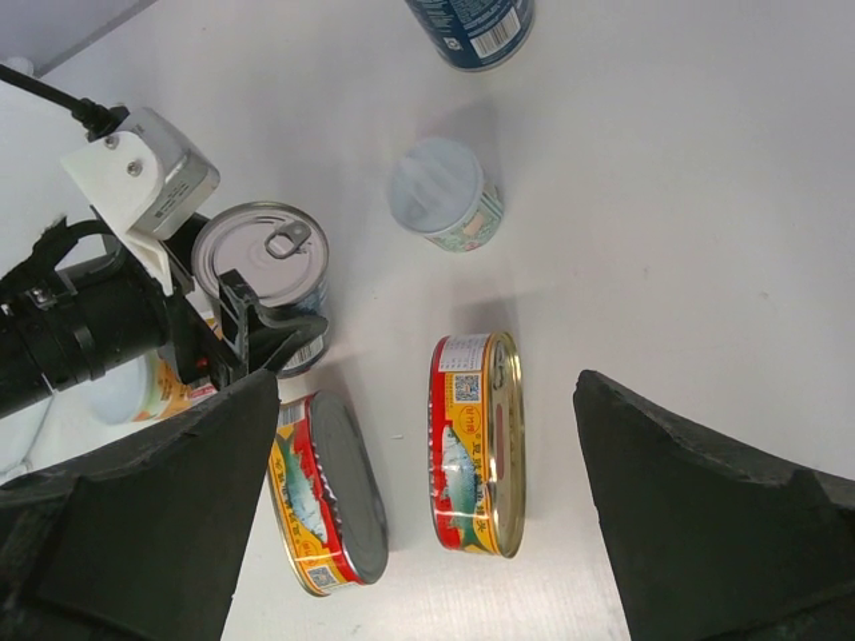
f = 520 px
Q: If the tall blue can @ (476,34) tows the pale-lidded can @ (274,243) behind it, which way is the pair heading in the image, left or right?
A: right
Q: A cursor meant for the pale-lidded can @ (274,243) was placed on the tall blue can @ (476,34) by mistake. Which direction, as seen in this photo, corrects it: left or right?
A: left
